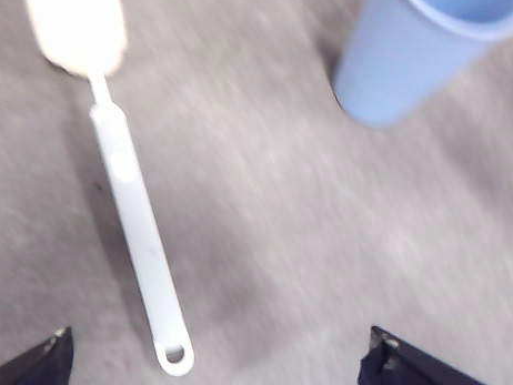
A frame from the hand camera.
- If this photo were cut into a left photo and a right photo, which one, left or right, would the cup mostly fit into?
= right
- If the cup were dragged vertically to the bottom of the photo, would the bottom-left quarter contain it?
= no
